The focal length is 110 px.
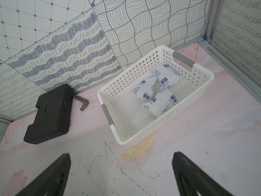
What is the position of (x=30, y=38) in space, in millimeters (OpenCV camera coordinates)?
(-360, -198, 355)

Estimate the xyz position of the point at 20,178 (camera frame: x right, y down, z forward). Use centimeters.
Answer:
(-44.7, 30.4, 41.0)

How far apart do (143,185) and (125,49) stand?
450mm

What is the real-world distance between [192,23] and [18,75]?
2.538 feet

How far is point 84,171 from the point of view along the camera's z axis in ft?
1.157

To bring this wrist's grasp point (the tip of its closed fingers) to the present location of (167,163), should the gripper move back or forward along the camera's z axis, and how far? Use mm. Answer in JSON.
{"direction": "forward", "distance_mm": 207}

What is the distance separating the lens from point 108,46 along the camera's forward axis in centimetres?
44.4

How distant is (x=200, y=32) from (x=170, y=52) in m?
0.239

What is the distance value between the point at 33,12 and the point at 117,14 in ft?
0.858

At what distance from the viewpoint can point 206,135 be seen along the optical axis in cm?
30.9

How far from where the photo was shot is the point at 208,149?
0.294m

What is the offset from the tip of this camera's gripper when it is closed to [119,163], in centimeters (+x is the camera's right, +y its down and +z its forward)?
(-2.8, 13.6, 24.1)

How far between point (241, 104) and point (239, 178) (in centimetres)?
16.8

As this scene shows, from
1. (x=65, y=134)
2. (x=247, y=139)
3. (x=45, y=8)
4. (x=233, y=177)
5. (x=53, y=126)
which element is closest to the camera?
(x=233, y=177)

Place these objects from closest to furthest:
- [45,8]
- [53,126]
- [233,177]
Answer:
[233,177]
[45,8]
[53,126]

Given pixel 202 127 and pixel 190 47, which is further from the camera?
pixel 190 47

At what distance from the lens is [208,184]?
67 millimetres

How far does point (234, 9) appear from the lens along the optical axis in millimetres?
377

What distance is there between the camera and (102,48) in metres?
0.444

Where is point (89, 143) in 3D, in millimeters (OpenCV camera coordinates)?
(-156, 156, 398)

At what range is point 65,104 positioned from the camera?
476mm

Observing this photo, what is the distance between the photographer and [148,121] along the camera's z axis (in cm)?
37.1

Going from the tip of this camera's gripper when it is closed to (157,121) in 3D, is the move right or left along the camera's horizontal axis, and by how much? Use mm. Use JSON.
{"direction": "right", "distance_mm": 74}

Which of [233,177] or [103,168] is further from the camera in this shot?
[103,168]

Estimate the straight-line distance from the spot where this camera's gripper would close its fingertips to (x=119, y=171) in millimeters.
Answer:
277

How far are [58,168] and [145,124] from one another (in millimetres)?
313

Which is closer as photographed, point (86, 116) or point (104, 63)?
point (86, 116)
